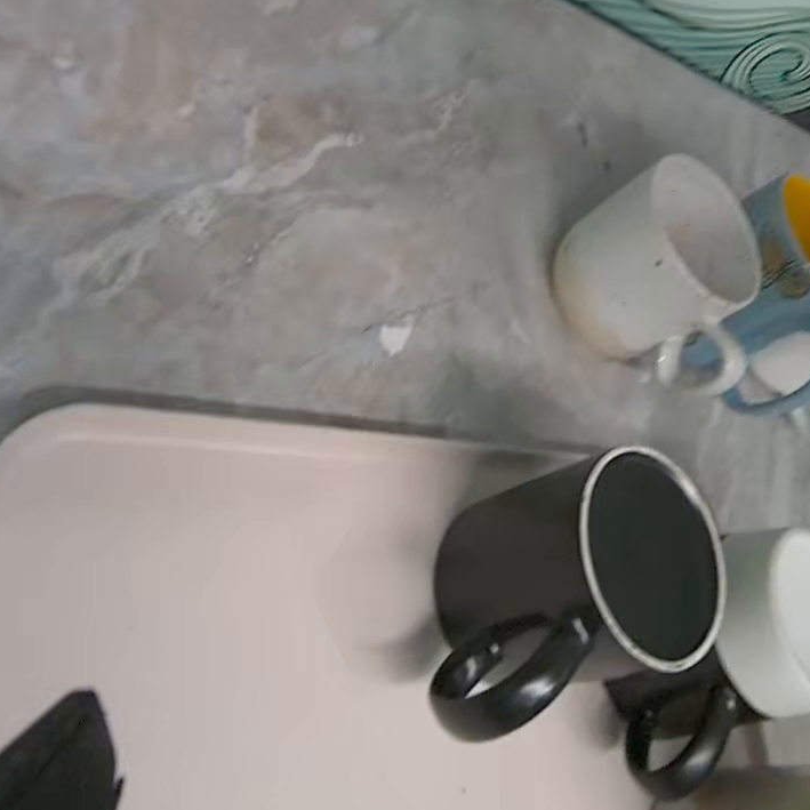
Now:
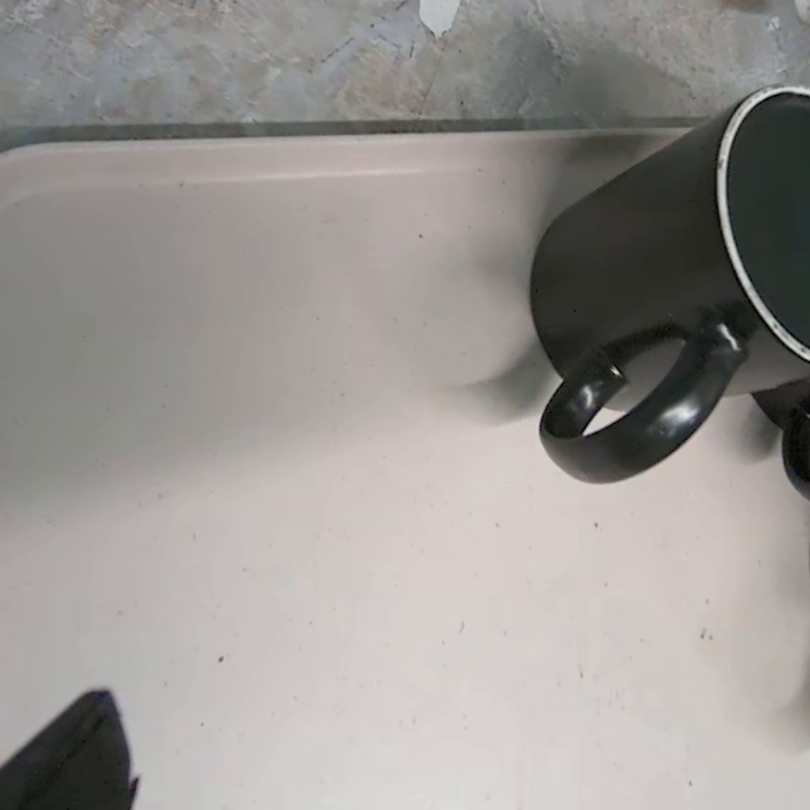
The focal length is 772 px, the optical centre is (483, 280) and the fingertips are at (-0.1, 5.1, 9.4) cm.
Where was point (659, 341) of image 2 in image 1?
[530, 628]
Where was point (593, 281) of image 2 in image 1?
[485, 569]
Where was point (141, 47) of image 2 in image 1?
[171, 335]
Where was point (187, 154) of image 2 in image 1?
[192, 423]
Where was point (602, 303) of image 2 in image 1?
[490, 589]
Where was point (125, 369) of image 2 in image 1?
[110, 591]
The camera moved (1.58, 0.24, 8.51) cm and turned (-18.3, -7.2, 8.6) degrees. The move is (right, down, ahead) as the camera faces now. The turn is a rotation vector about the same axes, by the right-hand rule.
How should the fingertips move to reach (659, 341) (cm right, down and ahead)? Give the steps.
Same point in image 1: (530, 628)
Lens distortion: small
With the camera's turn undone = (530, 628) rotated by (18.3, 7.2, -8.6) degrees = (652, 348)
Parallax in x = 652 - 659 = -7 px, too small to triangulate
Depth by eye ≈ 22.9 cm
Right of the camera = (x - centre x) · depth / focal length = (659 - 483) · 22.9 / 772 = 5.2 cm
Down from the camera = (y - centre y) · depth / focal length = (341 - 280) · 22.9 / 772 = 1.8 cm
Offset = (right, down, depth) - fingertips = (5.2, 1.8, 22.9) - (-0.1, 5.1, 9.4) = (5.3, -3.3, 13.5) cm
Between the fingers? no
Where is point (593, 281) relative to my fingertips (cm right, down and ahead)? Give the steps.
Same point in image 1: (485, 569)
Lens distortion: small, but non-square pixels can throw off triangulation
Depth by eye ≈ 25.0 cm
Right of the camera = (x - centre x) · depth / focal length = (593 - 483) · 25.0 / 772 = 3.6 cm
Down from the camera = (y - centre y) · depth / focal length = (281 - 280) · 25.0 / 772 = 0.0 cm
Offset = (right, down, depth) - fingertips = (3.6, 0.0, 25.0) - (-0.1, 5.1, 9.4) = (3.7, -5.1, 15.6) cm
Between the fingers? no
